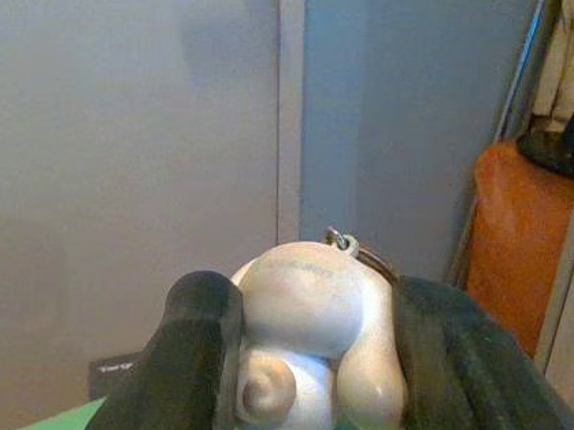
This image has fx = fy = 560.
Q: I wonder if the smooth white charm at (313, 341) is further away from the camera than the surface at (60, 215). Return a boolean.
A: false
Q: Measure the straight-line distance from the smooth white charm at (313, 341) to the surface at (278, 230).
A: 79.3 centimeters
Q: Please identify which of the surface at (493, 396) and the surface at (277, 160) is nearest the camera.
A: the surface at (493, 396)
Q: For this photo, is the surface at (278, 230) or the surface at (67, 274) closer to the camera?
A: the surface at (67, 274)
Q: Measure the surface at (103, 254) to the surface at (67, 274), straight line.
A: 5.6 centimeters
